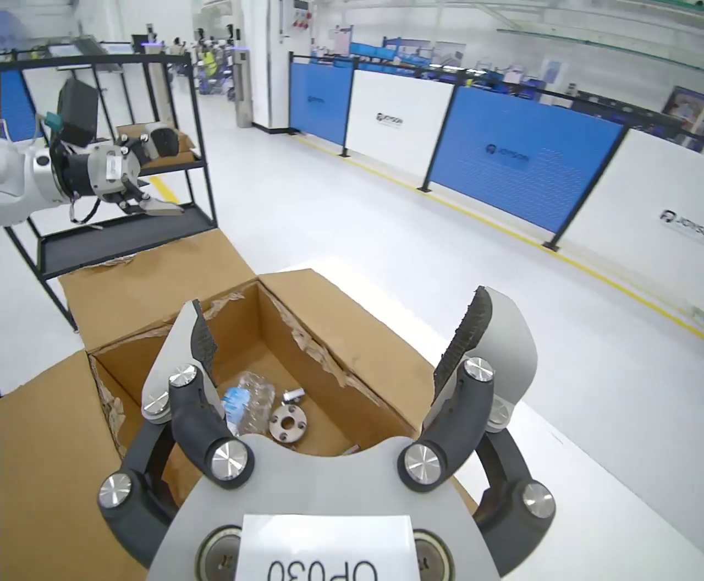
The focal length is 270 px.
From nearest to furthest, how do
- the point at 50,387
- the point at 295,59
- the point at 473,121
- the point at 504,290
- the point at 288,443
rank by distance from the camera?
the point at 50,387 → the point at 288,443 → the point at 504,290 → the point at 473,121 → the point at 295,59

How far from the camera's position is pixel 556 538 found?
0.325 metres

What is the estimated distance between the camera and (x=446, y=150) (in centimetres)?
262.0

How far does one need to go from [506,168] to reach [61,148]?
289.5 centimetres

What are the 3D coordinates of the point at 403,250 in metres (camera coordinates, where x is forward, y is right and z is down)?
(1.958, 0.530, -0.274)

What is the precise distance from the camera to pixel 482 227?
2365 mm

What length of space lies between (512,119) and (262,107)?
3194mm

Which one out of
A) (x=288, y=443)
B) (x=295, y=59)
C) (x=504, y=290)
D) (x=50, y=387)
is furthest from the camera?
(x=295, y=59)

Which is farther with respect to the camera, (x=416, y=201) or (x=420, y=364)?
(x=416, y=201)

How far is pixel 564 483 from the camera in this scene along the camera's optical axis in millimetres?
376

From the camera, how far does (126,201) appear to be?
367 mm

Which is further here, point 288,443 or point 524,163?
point 524,163

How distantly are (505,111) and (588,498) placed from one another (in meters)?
2.774

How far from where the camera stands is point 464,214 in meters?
2.517

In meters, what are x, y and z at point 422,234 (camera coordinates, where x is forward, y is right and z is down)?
(2.154, 0.745, -0.437)

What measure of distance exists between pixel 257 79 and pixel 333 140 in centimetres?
133.6

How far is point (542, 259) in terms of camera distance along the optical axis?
2059mm

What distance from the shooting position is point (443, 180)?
2.768 metres

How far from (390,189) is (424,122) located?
791 mm

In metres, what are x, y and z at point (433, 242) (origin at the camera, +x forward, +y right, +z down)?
(2.080, 0.814, -0.357)

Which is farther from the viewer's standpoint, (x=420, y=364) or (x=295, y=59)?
(x=295, y=59)

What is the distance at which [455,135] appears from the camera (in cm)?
250.0

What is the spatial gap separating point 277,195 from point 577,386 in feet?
8.195
